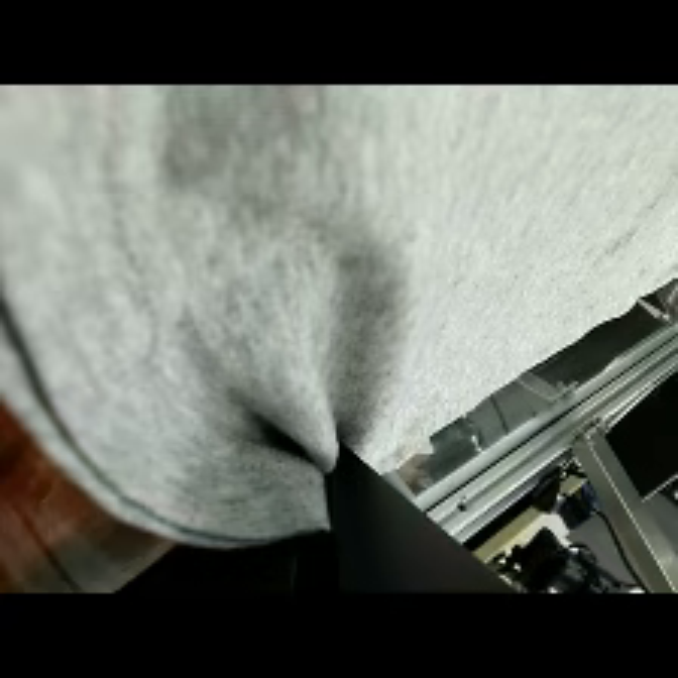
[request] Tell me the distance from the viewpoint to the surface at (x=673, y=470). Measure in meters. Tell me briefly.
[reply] The surface at (x=673, y=470) appears at a camera distance of 0.654 meters.
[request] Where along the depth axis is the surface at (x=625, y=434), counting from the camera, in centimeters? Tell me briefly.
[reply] The depth of the surface at (x=625, y=434) is 67.4 centimeters.
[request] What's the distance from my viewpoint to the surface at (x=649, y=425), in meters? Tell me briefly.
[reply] The depth of the surface at (x=649, y=425) is 0.665 meters.
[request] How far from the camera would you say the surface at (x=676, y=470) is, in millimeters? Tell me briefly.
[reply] Along the camera's viewing axis, the surface at (x=676, y=470) is 653 millimeters out.
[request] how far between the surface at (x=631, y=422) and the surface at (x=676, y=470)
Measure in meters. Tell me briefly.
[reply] A string stretched from the surface at (x=631, y=422) to the surface at (x=676, y=470) would measure 0.056 meters.
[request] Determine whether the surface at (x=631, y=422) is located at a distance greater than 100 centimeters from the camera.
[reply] no
